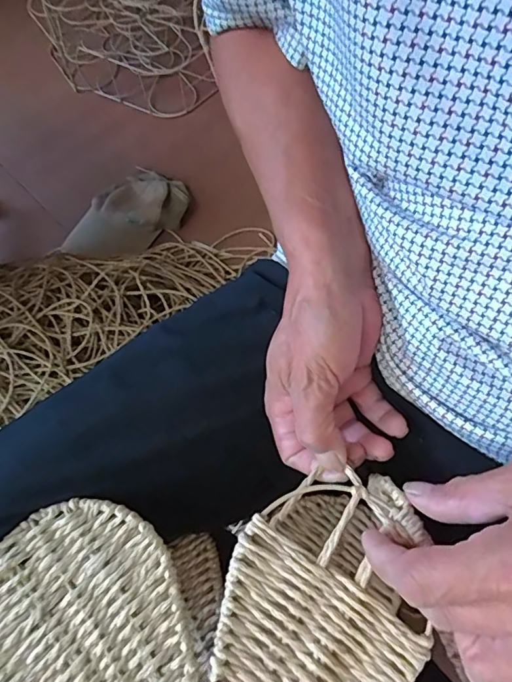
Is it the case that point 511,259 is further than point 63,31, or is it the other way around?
point 63,31

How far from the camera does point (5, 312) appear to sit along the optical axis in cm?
72.1

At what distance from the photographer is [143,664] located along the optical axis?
10.01 inches

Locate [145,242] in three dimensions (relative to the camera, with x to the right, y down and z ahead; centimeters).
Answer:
(-21.8, -19.4, 93.2)

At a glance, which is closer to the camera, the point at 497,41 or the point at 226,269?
the point at 497,41

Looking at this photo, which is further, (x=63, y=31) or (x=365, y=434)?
(x=63, y=31)

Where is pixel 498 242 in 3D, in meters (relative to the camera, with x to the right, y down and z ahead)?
(0.121, -0.049, 0.236)

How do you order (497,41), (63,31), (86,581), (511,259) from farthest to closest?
(63,31) > (86,581) > (511,259) > (497,41)

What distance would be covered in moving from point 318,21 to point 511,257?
0.539ft

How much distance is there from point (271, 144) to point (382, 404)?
0.202 metres

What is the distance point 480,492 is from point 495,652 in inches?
2.73

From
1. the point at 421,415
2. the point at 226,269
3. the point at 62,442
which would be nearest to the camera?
the point at 62,442

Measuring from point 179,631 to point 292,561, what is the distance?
0.237 ft

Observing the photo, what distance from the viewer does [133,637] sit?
0.850 feet

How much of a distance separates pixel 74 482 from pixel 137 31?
1094mm

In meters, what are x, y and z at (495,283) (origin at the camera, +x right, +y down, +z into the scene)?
(0.124, -0.030, 0.246)

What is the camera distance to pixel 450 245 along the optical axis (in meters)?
0.250

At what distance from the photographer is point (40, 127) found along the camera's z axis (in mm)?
1181

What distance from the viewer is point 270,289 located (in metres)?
0.380

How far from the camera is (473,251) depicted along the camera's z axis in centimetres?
24.4

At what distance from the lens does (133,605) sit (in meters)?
0.265

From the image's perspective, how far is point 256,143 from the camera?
1.135 feet

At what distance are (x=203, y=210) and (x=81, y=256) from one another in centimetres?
27.0
